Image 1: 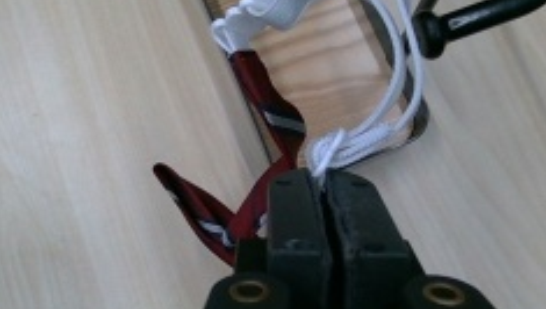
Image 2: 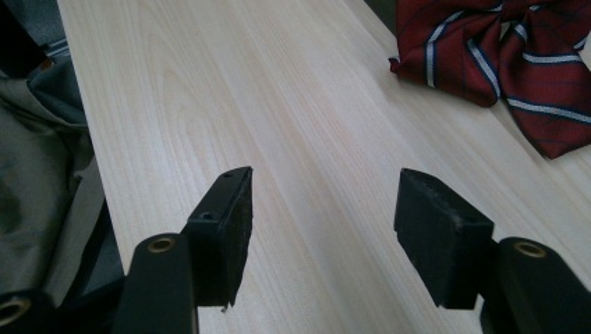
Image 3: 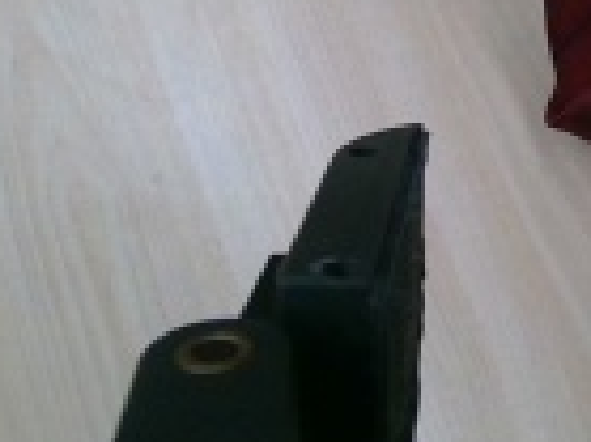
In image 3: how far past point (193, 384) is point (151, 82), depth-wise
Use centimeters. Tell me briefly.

21.4 cm.

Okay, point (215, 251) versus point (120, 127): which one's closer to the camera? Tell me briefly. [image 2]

Point (215, 251) is closer.

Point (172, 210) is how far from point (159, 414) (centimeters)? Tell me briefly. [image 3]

Around 21.4 cm, point to point.

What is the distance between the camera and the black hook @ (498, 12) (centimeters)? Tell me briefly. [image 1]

I'd estimate 13.7 cm.

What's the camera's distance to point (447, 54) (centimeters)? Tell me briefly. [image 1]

That's 34.1 cm.

